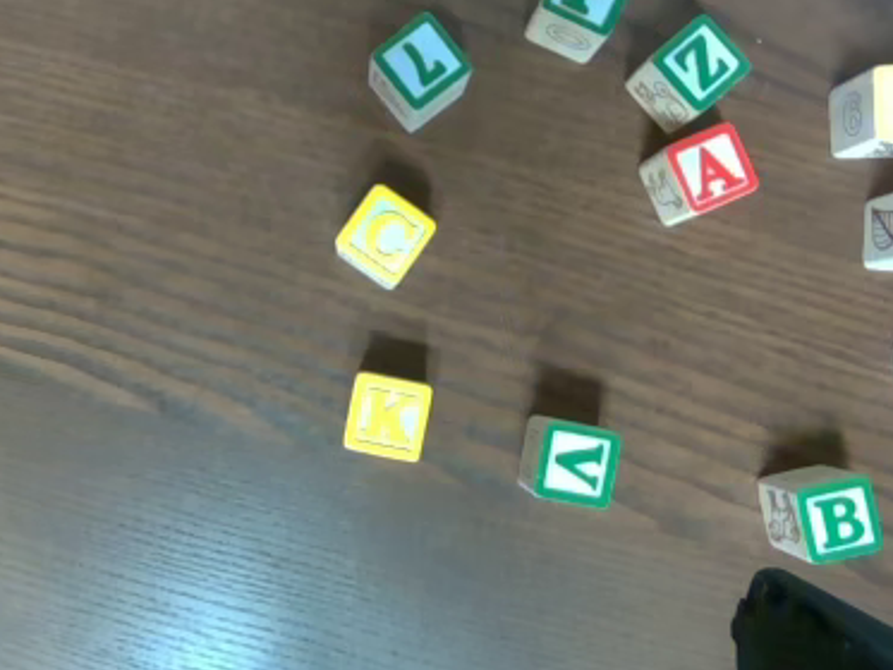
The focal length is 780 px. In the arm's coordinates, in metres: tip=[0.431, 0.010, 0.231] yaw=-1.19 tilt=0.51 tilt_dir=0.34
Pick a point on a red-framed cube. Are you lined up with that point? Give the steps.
Red-framed cube: pixel (700, 173)
Going straight down, the gripper lands at: (336, 448)
Error right in the picture ≈ 0.142 m
Error up in the picture ≈ 0.111 m
Picture right, in the arm's axes = (cos(yaw), sin(yaw)) = (cos(-1.19), sin(-1.19)) = (0.372, -0.928)
Picture up, in the arm's axes = (-sin(yaw), cos(yaw)) = (0.928, 0.372)
Move = error right × picture right + error up × picture up = 0.142 × (0.372, -0.928) + 0.111 × (0.928, 0.372) = (0.156, -0.090) m
Target = tip + move = (0.431, 0.010) + (0.156, -0.090) = (0.587, -0.080) m
Length of the move = √(0.156² + (-0.090)²) = 0.180 m
Lined up (within 0.02 m)? 0.180 ≥ 0.02, so no
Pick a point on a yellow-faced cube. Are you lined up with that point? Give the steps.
Yellow-faced cube: pixel (391, 400)
Going straight down, the gripper lands at: (336, 448)
Error right in the picture ≈ 0.020 m
Error up in the picture ≈ 0.021 m
Picture right, in the arm's axes = (cos(yaw), sin(yaw)) = (cos(-1.19), sin(-1.19)) = (0.372, -0.928)
Picture up, in the arm's axes = (-sin(yaw), cos(yaw)) = (0.928, 0.372)
Move = error right × picture right + error up × picture up = 0.020 × (0.372, -0.928) + 0.021 × (0.928, 0.372) = (0.027, -0.011) m
Target = tip + move = (0.431, 0.010) + (0.027, -0.011) = (0.458, -0.001) m
Length of the move = √(0.027² + (-0.011)²) = 0.029 m
Lined up (within 0.02 m)? 0.029 ≥ 0.02, so no
